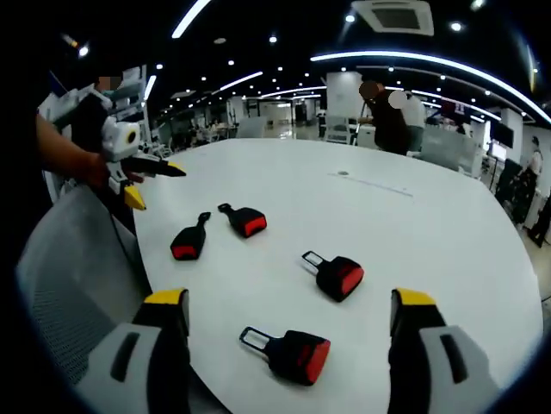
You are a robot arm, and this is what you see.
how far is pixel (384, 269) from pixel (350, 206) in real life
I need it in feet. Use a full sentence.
Pixel (350, 206) and pixel (384, 269) sit about 0.6 ft from each other.
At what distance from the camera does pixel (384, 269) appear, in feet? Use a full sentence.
The camera sees pixel (384, 269) at a depth of 0.8 ft.
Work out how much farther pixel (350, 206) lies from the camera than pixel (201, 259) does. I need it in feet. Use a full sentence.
Subtracting the depth of pixel (201, 259) from that of pixel (350, 206) gives 0.4 ft.
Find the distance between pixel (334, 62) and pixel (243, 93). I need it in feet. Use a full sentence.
The Euclidean distance from pixel (334, 62) to pixel (243, 93) measures 11.2 ft.
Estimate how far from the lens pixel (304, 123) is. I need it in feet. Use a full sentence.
Looking through the camera, pixel (304, 123) is about 18.6 ft away.
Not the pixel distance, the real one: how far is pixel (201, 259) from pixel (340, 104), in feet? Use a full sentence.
A string stretched from pixel (201, 259) to pixel (340, 104) would measure 18.2 ft.
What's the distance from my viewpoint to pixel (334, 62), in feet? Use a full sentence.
The camera sees pixel (334, 62) at a depth of 12.2 ft.
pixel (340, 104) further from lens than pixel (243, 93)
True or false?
false
